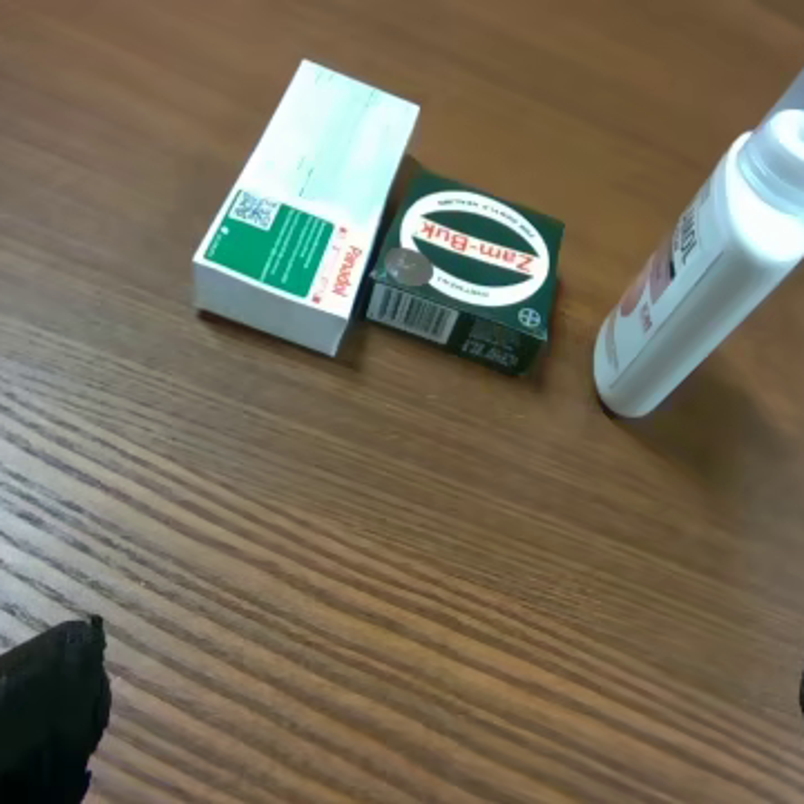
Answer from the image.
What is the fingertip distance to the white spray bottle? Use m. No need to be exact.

0.16 m

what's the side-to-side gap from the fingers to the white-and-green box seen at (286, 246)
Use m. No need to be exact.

Left 0.06 m

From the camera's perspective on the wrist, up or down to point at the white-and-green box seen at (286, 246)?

Up

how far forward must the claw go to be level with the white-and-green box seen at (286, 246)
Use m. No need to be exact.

0.16 m

